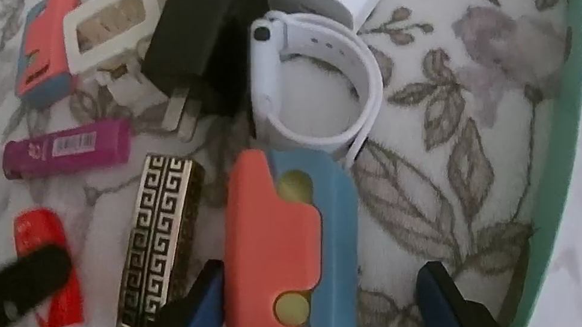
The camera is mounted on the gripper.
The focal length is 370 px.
[request] From the camera's view, the space between the white watch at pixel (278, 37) and the gold bar lies on which side of the white watch, left or right?
[reply] Left
[request] As the camera sees it, on which side, left or right, is the white watch free to be touched without a sideways swipe also catching the gold bar?
[reply] Right
